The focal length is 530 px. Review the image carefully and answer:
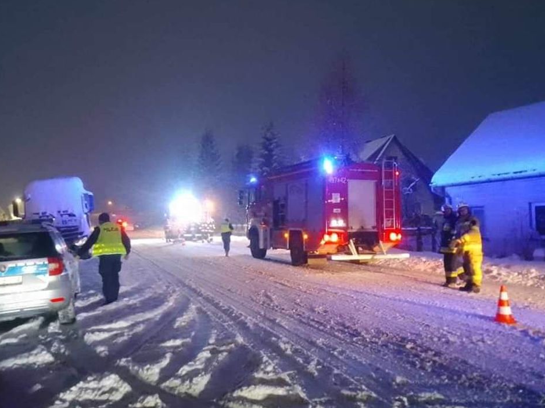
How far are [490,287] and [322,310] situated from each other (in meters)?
4.78

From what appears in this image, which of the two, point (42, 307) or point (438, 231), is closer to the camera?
point (42, 307)

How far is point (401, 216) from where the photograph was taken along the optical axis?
16.3 metres

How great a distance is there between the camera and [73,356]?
22.3 feet

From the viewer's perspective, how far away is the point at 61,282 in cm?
817

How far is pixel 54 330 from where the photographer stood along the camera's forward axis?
832cm

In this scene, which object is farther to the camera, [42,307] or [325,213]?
[325,213]

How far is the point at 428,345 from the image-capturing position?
6.97 m

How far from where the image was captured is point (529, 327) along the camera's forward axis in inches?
312

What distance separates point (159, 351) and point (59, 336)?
78.7 inches

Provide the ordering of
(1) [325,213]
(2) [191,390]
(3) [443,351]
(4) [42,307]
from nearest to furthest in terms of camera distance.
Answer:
(2) [191,390], (3) [443,351], (4) [42,307], (1) [325,213]

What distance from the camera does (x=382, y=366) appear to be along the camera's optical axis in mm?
6060

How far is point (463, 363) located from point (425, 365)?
0.47 m

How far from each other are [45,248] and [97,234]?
2441 millimetres

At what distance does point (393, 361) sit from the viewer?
6264 mm

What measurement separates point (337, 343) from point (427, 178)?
38714 mm

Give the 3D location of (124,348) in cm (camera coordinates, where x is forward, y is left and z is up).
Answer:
(710, 198, -194)

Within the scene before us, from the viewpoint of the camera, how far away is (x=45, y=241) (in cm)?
837

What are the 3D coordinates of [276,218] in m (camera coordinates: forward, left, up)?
(18.94, -0.15, -0.52)

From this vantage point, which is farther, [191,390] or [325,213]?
[325,213]

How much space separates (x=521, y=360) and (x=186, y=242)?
31.2 meters

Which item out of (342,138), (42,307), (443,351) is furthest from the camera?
(342,138)

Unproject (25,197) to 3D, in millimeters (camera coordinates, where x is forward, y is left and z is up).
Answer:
(25465, 11877, 306)
